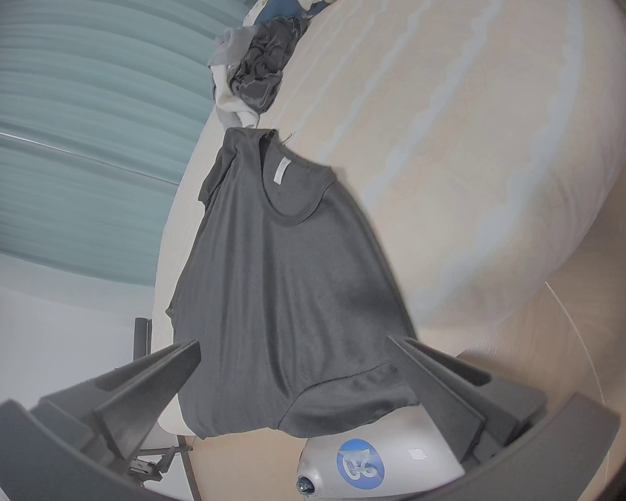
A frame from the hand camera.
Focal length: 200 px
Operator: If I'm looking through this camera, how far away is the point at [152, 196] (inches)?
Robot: Maybe 55.8 inches.
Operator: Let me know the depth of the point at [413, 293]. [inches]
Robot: Roughly 4.5 inches.
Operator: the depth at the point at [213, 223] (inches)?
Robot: 14.7 inches.
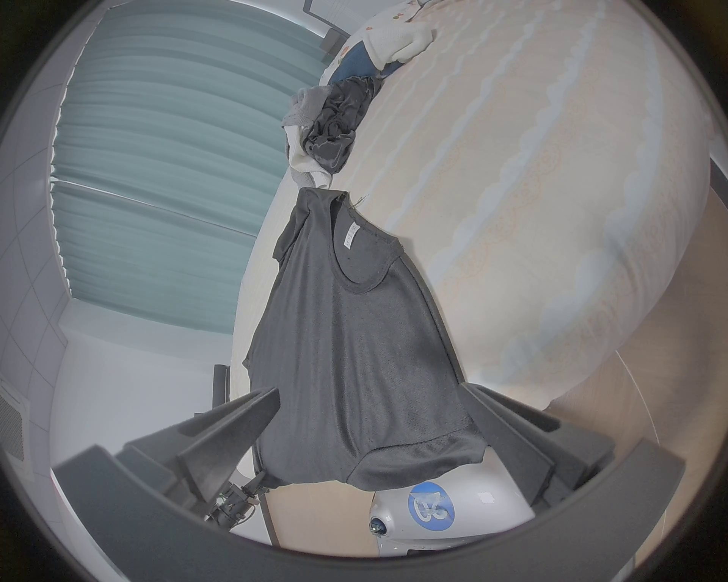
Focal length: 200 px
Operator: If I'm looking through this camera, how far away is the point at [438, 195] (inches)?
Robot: Maybe 5.8 inches.
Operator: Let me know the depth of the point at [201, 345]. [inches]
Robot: Roughly 80.3 inches.
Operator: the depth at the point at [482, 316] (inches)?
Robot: 4.1 inches.
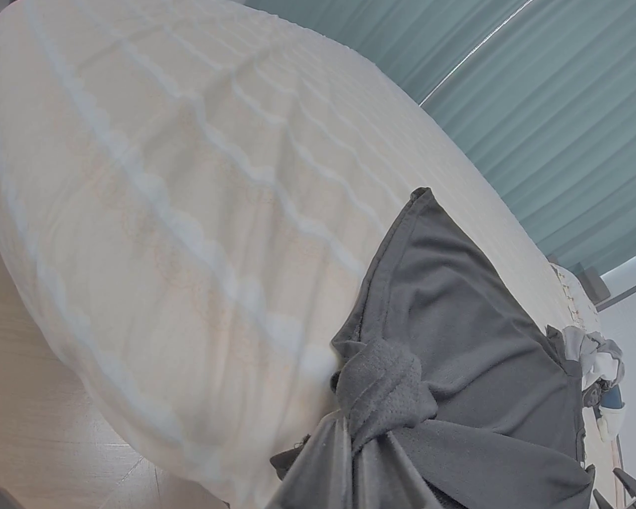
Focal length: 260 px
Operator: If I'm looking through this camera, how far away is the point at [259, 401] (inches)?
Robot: Maybe 4.2 inches.
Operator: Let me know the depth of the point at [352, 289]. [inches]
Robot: Roughly 6.8 inches.
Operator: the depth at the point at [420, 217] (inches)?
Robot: 11.5 inches.
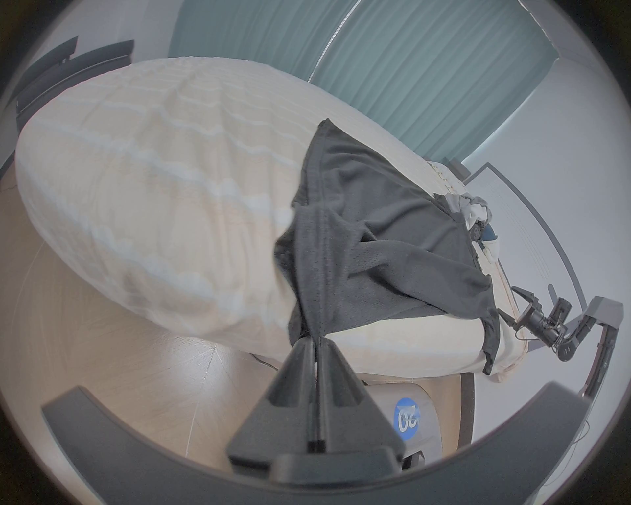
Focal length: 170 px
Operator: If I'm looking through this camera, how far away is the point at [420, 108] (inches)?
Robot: Maybe 43.0 inches.
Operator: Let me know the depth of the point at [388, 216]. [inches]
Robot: Roughly 8.4 inches.
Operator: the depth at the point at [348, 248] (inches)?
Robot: 5.4 inches.
